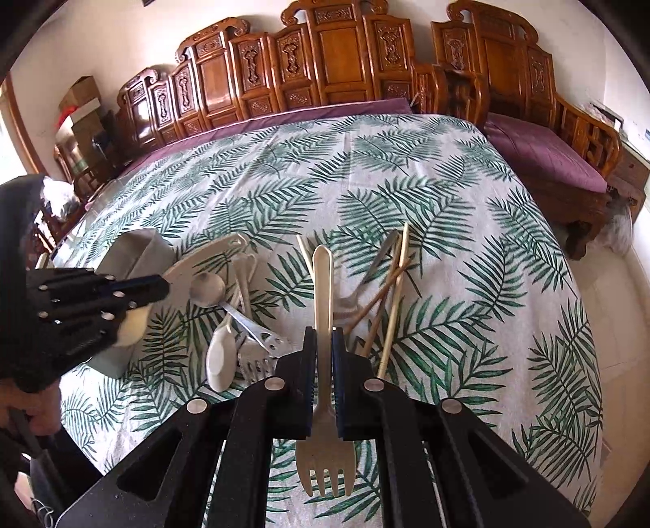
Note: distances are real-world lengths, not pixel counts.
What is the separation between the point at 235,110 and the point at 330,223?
4.183ft

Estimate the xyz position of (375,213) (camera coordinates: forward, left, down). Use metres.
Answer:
(0.299, -0.063, -0.075)

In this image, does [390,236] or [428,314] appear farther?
[390,236]

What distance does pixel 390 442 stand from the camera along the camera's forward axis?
2.13 inches

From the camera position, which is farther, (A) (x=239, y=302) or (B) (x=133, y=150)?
(B) (x=133, y=150)

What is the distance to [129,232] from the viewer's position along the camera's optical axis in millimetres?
303

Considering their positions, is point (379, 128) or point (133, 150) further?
point (133, 150)

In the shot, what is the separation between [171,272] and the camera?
0.18 metres

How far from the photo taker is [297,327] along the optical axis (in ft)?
0.73

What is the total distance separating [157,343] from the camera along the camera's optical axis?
234mm

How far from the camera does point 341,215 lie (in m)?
0.30

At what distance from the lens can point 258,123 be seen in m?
1.00

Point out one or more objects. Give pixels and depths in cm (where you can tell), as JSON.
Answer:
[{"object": "grey bin", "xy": [138, 252]}, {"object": "metal spoon", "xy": [207, 289], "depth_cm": 26.6}, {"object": "metal fork", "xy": [254, 364], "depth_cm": 20.3}, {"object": "cream fork", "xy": [323, 284], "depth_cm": 14.4}]

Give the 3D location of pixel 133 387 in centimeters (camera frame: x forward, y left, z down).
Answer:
(20.1, 21.7, 12.9)

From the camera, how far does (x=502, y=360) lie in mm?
166

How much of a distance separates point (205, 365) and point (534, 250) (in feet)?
1.27

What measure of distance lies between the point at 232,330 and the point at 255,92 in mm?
1317

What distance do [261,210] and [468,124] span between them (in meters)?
0.54
